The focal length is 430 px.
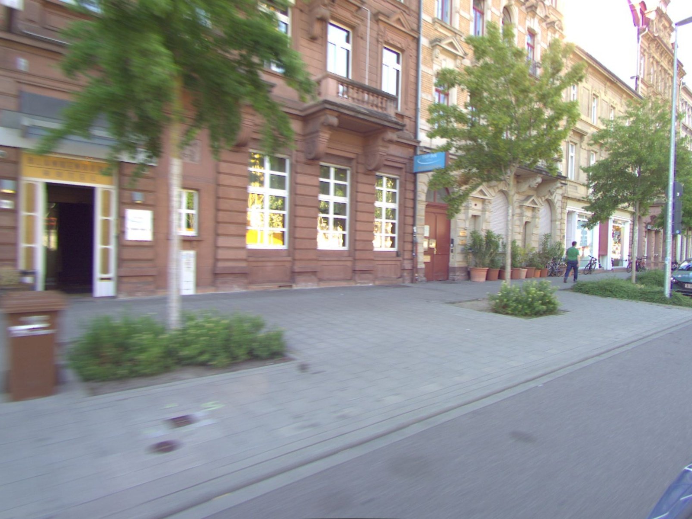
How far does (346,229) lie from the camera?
1406 cm

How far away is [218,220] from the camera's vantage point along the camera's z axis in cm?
1092

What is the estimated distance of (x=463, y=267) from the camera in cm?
1757

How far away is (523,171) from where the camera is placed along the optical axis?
64.7 ft

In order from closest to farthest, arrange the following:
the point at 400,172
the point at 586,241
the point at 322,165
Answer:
1. the point at 322,165
2. the point at 400,172
3. the point at 586,241

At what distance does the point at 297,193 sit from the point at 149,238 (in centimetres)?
423

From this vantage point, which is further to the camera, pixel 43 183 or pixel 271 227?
pixel 271 227

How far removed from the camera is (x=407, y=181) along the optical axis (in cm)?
1532

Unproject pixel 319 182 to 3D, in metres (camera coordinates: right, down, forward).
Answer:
(-0.78, -2.23, 12.93)

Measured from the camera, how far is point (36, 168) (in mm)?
8773

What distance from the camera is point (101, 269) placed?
9654 mm

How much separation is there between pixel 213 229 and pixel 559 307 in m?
9.14

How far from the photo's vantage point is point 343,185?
14384mm

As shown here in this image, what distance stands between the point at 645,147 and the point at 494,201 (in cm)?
588

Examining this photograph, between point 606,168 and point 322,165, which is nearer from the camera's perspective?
point 322,165

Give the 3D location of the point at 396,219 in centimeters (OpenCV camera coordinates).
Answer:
(186, -140, 1553)

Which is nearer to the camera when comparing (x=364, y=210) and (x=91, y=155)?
(x=91, y=155)

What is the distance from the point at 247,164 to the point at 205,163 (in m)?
1.73

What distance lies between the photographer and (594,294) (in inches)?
546

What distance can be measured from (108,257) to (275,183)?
494cm

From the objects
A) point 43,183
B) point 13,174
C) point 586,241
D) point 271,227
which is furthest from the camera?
point 586,241

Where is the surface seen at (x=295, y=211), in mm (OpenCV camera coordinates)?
(-1455, -1320, 12375)

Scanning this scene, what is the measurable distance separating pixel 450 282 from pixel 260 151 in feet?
35.5
